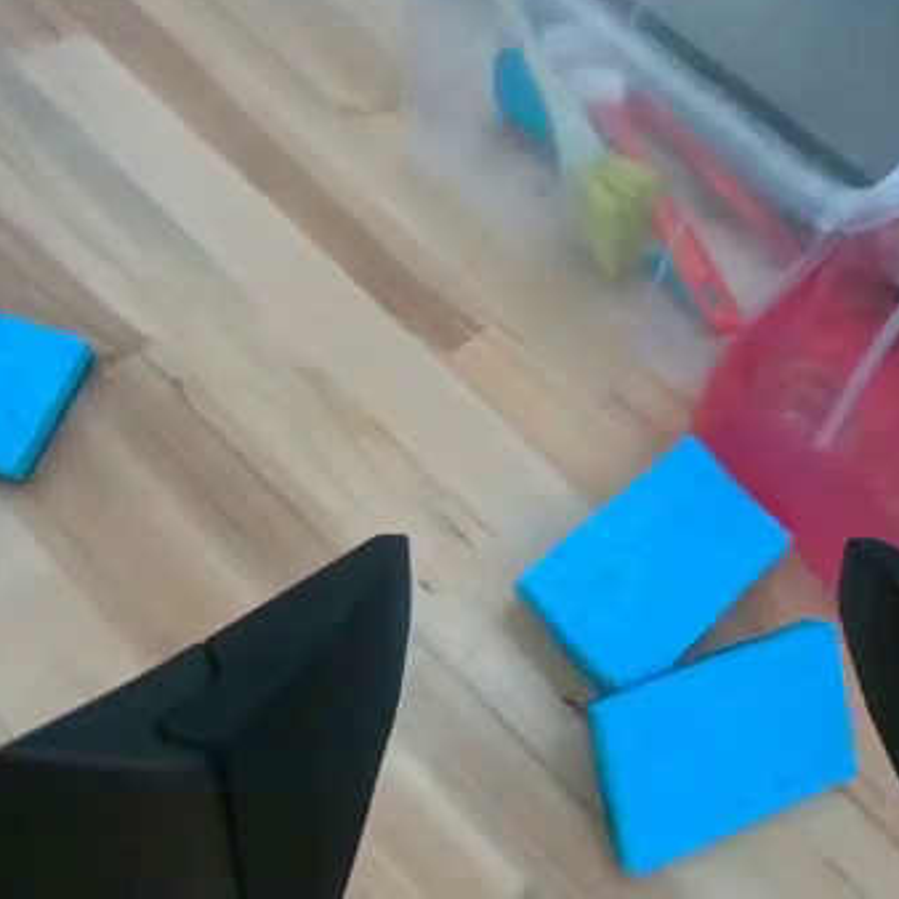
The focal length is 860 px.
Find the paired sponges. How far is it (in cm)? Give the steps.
Position in the image: (655, 567)
Edge pixels: (601, 506), (708, 628)
Apparent size = √((708 - 601)² + (628 - 506)²) = 162 px
Real size ≈ 6.3 cm
Depth = focal length · real size / apparent size = 860 · 6.3 / 162 = 33.4 cm
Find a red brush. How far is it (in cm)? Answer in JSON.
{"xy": [695, 264], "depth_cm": 38.0}
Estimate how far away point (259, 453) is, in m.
0.358
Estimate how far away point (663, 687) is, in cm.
31.0
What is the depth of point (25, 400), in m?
0.330
